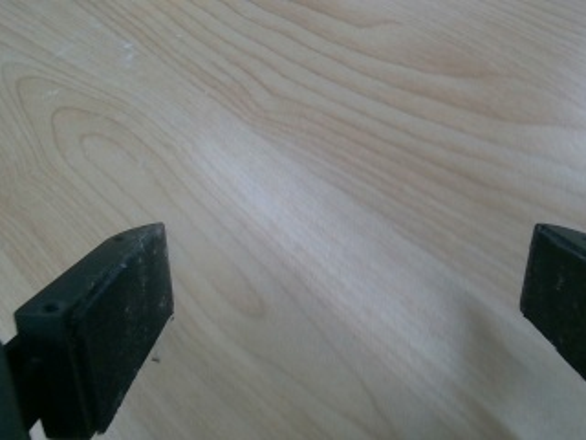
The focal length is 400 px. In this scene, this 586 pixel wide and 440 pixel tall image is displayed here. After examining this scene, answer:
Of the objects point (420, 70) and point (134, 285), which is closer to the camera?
point (134, 285)

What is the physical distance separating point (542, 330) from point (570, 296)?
0.48 inches

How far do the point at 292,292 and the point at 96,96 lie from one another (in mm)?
121

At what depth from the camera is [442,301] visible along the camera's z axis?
0.115 m

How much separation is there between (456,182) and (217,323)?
3.58 inches

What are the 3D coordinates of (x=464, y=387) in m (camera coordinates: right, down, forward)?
(0.046, 0.045, 0.104)

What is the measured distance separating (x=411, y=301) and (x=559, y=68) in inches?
4.54

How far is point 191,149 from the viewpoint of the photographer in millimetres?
151

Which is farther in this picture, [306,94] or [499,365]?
[306,94]

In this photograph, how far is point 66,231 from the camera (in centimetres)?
14.0

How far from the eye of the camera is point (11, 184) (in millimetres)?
152

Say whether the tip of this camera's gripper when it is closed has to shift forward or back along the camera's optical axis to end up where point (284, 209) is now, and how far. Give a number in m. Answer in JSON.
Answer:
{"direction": "forward", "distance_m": 0.023}

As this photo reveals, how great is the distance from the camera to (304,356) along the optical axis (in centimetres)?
11.2

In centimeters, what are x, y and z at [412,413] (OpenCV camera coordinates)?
(3.2, 5.1, 10.3)

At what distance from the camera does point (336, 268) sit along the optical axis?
124mm

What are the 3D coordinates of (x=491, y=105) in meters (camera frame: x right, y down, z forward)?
(0.076, -0.044, 0.147)

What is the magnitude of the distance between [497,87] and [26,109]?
0.629ft

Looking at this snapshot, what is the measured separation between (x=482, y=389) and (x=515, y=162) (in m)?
0.077

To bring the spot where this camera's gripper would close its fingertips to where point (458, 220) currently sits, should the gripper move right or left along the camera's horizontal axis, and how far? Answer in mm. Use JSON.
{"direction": "right", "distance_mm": 39}

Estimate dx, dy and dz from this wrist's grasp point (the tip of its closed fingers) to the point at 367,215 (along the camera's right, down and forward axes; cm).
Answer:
(1.0, -1.0, 1.9)

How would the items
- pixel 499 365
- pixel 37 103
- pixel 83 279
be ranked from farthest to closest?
pixel 37 103
pixel 499 365
pixel 83 279

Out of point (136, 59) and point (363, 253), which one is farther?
point (136, 59)

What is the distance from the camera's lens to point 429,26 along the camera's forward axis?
0.170m

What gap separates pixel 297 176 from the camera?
0.461ft

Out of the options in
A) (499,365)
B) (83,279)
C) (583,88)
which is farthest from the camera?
(583,88)

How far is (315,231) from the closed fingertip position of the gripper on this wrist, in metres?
0.020

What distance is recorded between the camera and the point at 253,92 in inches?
6.37
